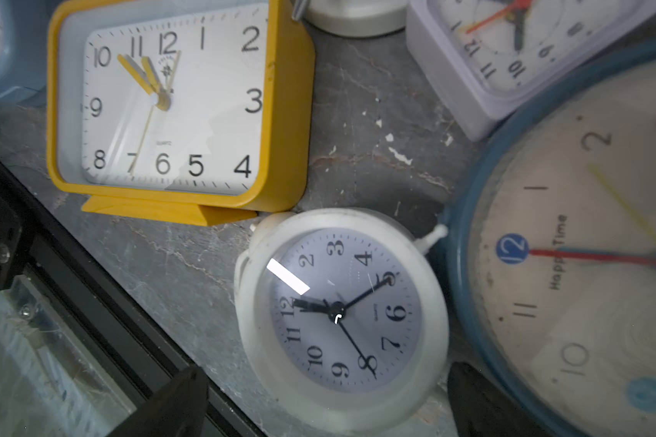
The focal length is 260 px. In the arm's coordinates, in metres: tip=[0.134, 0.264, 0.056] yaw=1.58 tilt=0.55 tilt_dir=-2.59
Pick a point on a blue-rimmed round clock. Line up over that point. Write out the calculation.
Blue-rimmed round clock: at (575, 241)
Spot straight below the gripper: (341, 355)
Gap right in the picture ≈ 0.081 m
Gap up in the picture ≈ 0.047 m
Picture right, in the arm's axes = (cos(yaw), sin(yaw)) = (cos(1.58), sin(1.58)) = (-0.009, 1.000)
Picture up, in the arm's axes = (-sin(yaw), cos(yaw)) = (-1.000, -0.009)
Move = gap right * picture right + gap up * picture up = 0.081 * (-0.009, 1.000) + 0.047 * (-1.000, -0.009) = (-0.048, 0.081) m
Goal = tip + move = (0.134, 0.264) + (-0.048, 0.081) = (0.086, 0.345) m
Distance to move = sqrt((-0.048)^2 + 0.081^2) = 0.094 m
Lined up before the move (within 0.02 m)? 0.094 >= 0.02, so no
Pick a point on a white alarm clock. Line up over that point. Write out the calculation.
White alarm clock: at (341, 305)
Spot straight below the gripper: (341, 355)
Gap right in the picture ≈ 0.000 m
Gap up in the picture ≈ 0.020 m
Picture right, in the arm's axes = (cos(yaw), sin(yaw)) = (cos(1.58), sin(1.58)) = (-0.009, 1.000)
Picture up, in the arm's axes = (-sin(yaw), cos(yaw)) = (-1.000, -0.009)
Move = gap right * picture right + gap up * picture up = 0.000 * (-0.009, 1.000) + 0.020 * (-1.000, -0.009) = (-0.020, 0.000) m
Goal = tip + move = (0.134, 0.264) + (-0.020, 0.000) = (0.114, 0.264) m
Distance to move = sqrt((-0.020)^2 + 0.000^2) = 0.02000 m
Lined up before the move (within 0.02 m)? 0.02000 >= 0.02, so no
